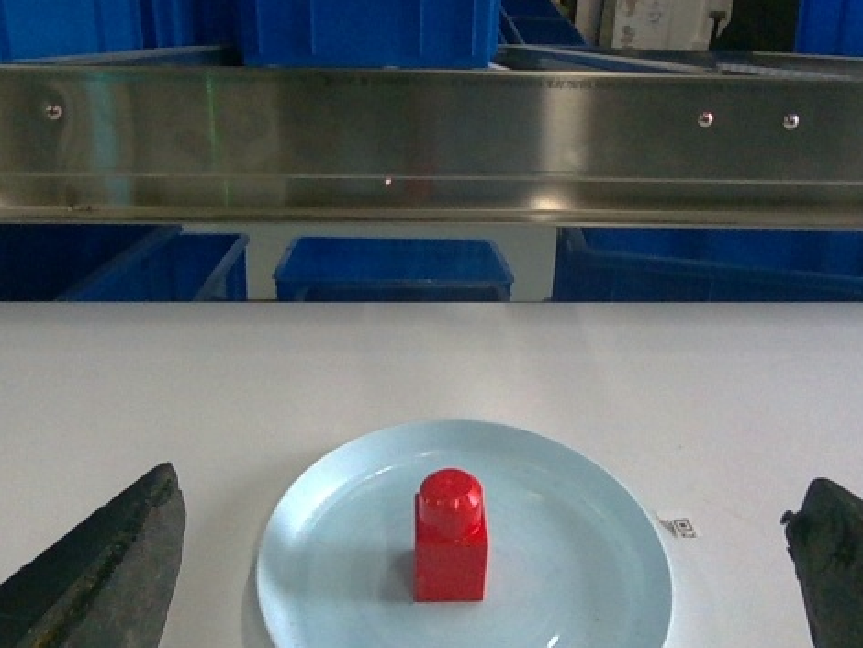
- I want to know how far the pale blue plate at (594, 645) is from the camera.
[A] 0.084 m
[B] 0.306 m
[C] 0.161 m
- [B]
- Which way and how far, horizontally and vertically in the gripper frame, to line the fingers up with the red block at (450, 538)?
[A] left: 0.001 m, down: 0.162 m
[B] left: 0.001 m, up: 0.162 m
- [A]
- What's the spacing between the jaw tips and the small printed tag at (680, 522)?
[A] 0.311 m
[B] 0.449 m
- [A]
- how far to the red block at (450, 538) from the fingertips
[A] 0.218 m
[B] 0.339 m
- [A]
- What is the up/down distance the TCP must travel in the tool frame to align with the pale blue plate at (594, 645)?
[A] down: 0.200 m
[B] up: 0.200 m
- [A]
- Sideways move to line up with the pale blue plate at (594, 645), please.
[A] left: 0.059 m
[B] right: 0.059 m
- [B]
